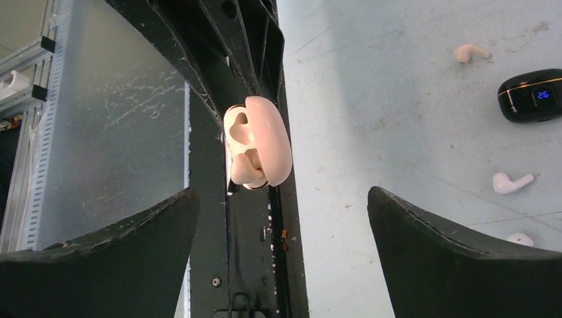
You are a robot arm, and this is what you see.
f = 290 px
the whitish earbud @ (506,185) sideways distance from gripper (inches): right: 7.6
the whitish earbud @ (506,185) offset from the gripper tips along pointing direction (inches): 2.2
